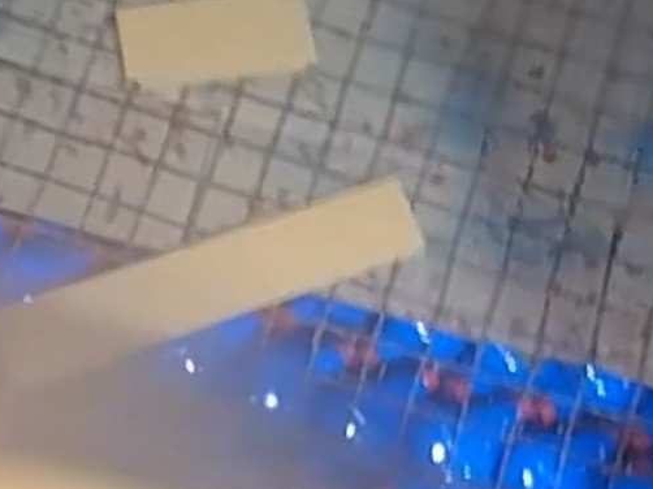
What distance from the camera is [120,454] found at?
0.88 m

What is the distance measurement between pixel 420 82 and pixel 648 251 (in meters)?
0.25

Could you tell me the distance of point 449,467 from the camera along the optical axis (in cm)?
90.4

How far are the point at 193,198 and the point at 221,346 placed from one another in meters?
0.13

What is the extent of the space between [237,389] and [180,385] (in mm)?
50

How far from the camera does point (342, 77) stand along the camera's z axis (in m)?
0.95

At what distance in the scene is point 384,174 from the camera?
93.8 centimetres

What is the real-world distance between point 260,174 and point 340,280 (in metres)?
0.12

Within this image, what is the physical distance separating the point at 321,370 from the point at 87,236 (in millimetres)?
235

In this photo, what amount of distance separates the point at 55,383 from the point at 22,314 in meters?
0.07

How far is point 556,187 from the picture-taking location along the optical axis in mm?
950

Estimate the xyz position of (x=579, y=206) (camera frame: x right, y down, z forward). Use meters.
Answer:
(0.221, -0.033, 0.950)

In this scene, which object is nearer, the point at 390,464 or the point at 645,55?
the point at 390,464

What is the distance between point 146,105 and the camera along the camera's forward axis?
922mm

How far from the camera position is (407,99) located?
0.95 metres

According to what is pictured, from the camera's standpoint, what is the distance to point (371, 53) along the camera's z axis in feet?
3.15

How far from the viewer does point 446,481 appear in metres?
0.90

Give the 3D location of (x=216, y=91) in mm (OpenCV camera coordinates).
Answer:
(-99, -137, 932)

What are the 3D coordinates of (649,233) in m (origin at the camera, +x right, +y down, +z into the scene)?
(0.281, -0.009, 0.951)
